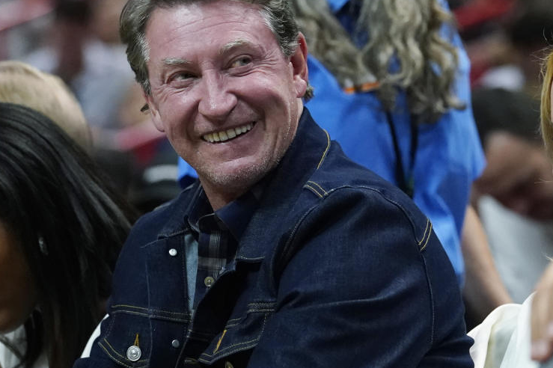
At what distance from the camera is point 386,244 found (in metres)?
3.47

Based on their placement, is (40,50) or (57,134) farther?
(40,50)

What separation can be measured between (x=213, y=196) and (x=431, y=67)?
1.27 m

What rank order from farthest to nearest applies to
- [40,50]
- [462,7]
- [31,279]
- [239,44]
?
[40,50] > [462,7] > [31,279] > [239,44]

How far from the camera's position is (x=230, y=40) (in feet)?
12.7

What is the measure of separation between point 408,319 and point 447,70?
5.99 ft

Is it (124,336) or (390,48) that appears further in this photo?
(390,48)

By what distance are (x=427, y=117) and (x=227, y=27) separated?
1349mm

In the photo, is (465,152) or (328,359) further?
(465,152)

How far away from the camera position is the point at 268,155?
3.90m

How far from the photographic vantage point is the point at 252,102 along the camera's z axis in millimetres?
3912

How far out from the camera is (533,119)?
7740 mm

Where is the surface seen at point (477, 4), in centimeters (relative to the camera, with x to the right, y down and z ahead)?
(123, -110, 1298)

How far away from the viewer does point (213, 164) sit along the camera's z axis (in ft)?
12.9

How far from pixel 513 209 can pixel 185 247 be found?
3.63m

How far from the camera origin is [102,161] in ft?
24.1

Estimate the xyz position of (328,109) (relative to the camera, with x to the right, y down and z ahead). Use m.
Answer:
(0.12, -0.18, 4.98)

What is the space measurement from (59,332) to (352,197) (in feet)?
4.73

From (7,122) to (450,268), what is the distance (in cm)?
153

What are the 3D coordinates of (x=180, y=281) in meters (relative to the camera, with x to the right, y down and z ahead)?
(-0.18, 0.19, 4.05)

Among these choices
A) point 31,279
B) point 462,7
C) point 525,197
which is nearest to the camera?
point 31,279

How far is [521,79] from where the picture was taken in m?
10.2

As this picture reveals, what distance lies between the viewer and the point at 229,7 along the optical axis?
3919 millimetres
